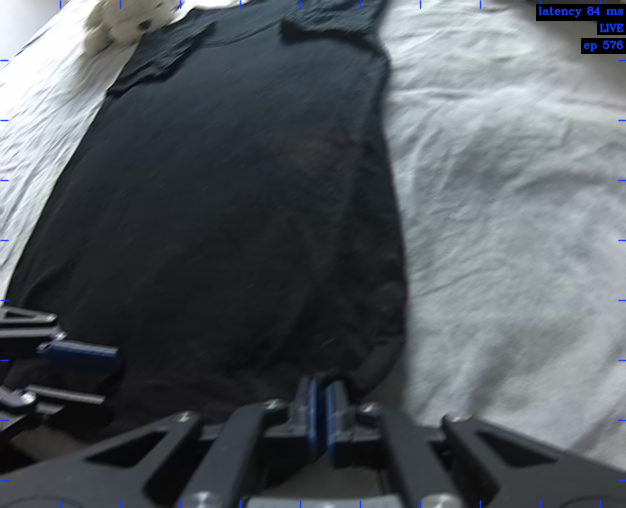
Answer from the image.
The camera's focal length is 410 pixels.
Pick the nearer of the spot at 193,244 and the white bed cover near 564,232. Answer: Looks like the white bed cover near 564,232.
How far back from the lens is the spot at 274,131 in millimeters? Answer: It's 310 mm away.
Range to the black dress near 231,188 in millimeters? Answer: Estimated at 289 mm.
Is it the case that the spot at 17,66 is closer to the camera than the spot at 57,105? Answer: Nope.
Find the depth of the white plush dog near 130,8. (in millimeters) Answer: Approximately 533 mm.
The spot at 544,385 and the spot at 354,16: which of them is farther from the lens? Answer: I think the spot at 354,16.
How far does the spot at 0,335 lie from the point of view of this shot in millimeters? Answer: It's about 202 mm away.
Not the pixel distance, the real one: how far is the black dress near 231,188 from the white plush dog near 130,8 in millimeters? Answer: It's about 501 mm.
